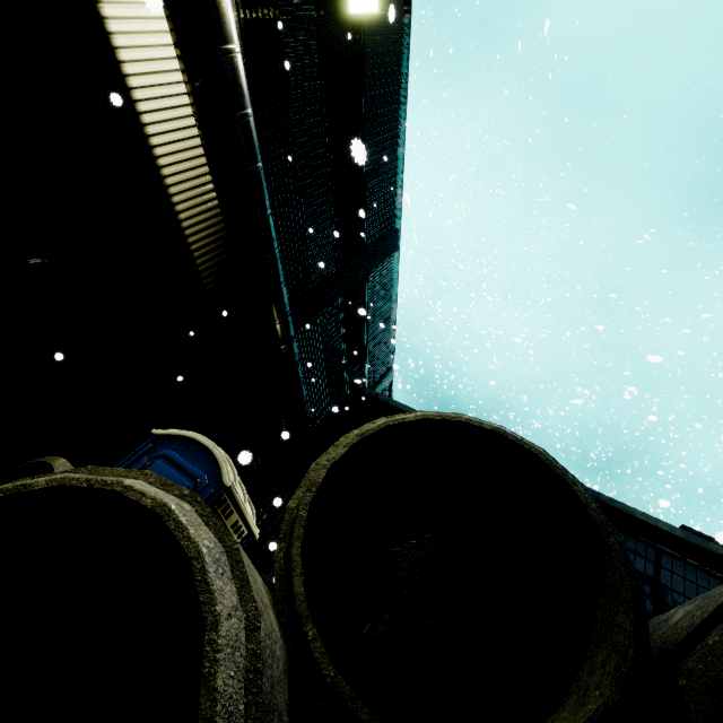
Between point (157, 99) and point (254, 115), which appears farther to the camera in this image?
point (254, 115)

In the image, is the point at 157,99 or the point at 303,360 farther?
the point at 303,360

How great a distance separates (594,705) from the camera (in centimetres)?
161

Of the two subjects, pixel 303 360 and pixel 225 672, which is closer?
pixel 225 672

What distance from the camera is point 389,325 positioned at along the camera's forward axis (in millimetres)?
18562

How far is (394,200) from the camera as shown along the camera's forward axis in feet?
47.4

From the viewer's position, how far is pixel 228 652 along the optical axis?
4.09ft

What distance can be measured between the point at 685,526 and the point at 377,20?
16.9 m

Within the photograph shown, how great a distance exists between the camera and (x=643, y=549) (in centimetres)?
742

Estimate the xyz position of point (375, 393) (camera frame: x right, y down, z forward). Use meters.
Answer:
(0.41, 0.92, 10.38)

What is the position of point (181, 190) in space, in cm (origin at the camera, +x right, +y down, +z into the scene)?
(-356, -338, 713)

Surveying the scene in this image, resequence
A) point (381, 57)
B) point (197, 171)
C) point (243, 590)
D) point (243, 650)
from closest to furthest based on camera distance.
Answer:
1. point (243, 650)
2. point (243, 590)
3. point (197, 171)
4. point (381, 57)

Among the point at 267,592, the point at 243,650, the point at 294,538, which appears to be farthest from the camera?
the point at 294,538

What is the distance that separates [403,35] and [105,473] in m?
14.4

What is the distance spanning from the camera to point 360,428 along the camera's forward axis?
2828mm

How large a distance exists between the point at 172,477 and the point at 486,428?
3856 millimetres

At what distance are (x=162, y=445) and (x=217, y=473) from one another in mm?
991

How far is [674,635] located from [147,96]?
899 cm

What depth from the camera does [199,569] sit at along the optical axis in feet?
4.63

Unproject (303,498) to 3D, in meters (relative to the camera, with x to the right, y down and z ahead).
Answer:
(-0.37, 0.87, 2.30)

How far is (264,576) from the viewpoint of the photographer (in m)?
7.23

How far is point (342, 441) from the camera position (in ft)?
9.01

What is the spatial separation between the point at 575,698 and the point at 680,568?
7763 mm
